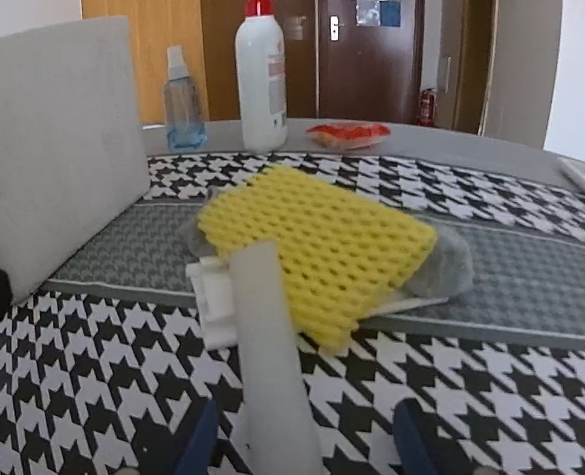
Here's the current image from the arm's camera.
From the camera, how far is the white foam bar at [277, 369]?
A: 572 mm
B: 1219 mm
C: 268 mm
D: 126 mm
D: 126 mm
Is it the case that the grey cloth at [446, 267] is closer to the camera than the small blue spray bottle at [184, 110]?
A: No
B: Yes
B: Yes
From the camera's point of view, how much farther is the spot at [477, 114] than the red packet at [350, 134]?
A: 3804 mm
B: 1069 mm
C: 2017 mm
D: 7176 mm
C: 2017 mm
